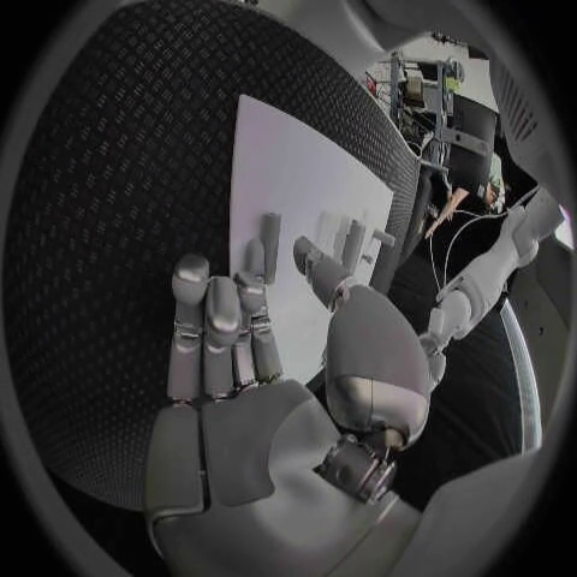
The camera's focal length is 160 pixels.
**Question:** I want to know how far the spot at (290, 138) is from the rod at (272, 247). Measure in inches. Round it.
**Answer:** 3 inches.

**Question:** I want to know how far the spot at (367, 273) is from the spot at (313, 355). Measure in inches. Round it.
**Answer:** 8 inches.

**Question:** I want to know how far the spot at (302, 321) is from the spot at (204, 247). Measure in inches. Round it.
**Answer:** 6 inches.

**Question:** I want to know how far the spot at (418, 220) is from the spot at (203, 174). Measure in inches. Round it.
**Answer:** 64 inches.

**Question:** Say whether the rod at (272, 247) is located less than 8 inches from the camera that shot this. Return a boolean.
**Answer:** True

